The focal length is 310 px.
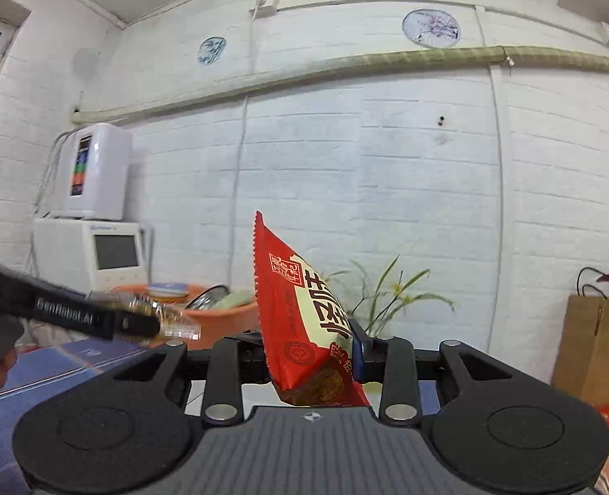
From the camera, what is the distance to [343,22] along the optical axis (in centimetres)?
71.2

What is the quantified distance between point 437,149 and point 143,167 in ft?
2.88

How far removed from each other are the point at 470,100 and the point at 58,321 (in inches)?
33.06

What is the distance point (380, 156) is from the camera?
68.5cm

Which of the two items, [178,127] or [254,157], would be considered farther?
[178,127]

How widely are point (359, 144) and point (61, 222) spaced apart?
86.0 centimetres

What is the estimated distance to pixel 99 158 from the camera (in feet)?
2.29

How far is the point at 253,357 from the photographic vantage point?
3.68 inches

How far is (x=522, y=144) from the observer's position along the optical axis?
1.896ft

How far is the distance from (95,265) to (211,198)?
0.37 meters

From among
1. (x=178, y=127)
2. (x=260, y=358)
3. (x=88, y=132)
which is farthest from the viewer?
(x=178, y=127)

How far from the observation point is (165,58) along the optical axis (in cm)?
89.6

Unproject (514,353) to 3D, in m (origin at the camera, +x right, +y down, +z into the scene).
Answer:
(0.502, 0.256, 0.578)

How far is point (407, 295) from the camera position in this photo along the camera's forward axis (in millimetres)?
541

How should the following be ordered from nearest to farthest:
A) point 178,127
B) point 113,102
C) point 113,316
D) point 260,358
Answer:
1. point 260,358
2. point 113,316
3. point 178,127
4. point 113,102

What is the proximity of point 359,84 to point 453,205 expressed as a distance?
386mm

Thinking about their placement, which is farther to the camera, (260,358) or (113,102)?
(113,102)

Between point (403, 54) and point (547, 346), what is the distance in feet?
2.65

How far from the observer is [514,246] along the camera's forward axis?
588mm

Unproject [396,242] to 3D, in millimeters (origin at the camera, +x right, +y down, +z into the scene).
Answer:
(207, -12, 672)

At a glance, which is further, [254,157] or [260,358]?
[254,157]

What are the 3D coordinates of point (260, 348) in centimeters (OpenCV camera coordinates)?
(-1.4, 3.3, 9.7)

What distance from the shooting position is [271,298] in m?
0.10
